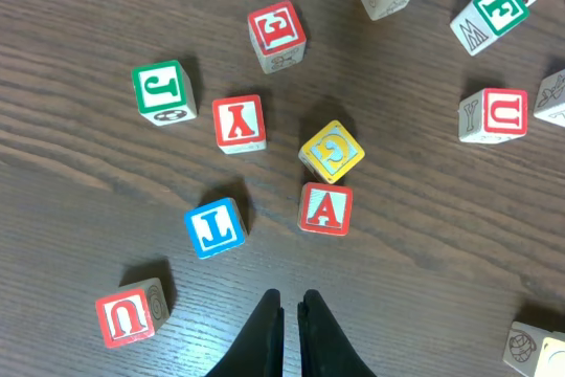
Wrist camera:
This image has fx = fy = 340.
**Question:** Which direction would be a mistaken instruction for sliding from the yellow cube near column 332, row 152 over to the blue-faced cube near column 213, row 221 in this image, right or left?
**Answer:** right

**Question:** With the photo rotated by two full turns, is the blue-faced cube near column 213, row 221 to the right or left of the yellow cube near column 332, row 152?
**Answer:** left

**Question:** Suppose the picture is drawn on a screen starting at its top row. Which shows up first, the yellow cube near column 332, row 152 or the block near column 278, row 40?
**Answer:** the block

